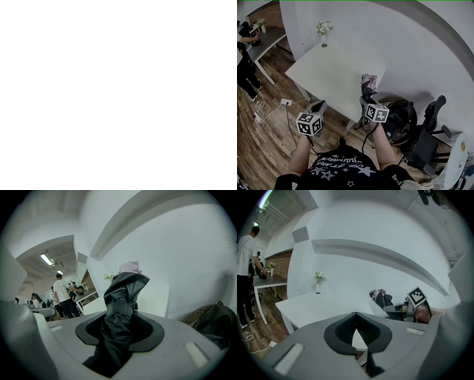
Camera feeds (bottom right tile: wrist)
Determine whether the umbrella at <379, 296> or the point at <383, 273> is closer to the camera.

umbrella at <379, 296>

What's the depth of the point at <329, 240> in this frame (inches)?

23

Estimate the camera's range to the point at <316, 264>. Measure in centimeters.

74

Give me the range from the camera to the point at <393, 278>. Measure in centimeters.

71

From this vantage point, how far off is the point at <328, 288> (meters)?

0.76

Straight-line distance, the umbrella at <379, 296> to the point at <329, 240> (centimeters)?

85

